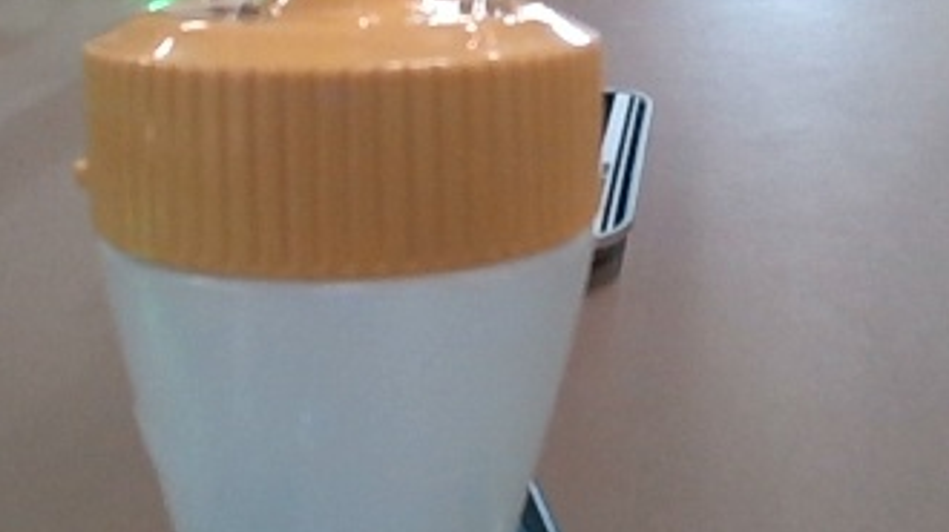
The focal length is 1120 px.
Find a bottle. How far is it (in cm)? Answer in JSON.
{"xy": [340, 173], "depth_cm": 9.1}
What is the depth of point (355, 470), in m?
0.10
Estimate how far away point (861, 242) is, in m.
0.43
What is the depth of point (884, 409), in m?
0.34
